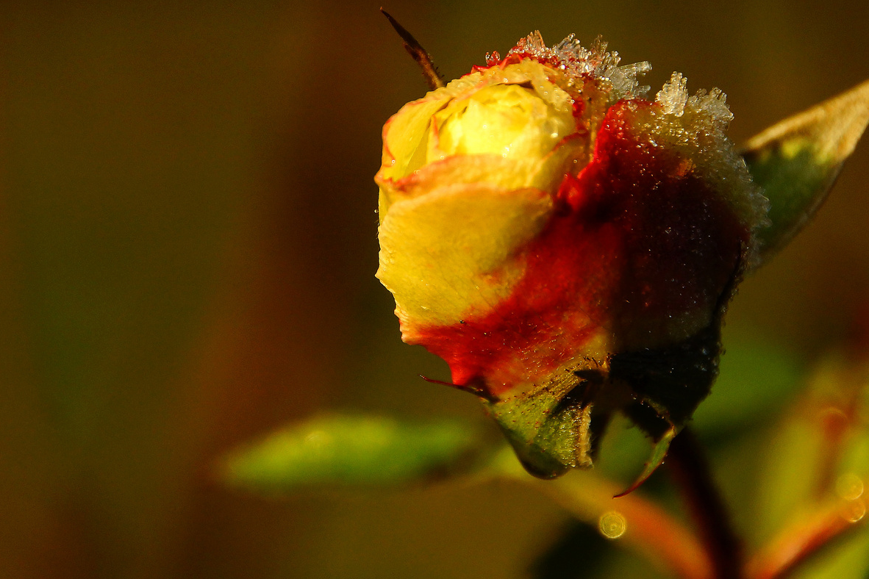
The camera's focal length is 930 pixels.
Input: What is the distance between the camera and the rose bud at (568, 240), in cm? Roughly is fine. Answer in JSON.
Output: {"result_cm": 5}
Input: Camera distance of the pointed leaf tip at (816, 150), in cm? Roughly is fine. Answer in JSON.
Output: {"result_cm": 6}
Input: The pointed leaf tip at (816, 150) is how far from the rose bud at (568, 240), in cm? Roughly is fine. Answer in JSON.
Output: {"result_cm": 2}
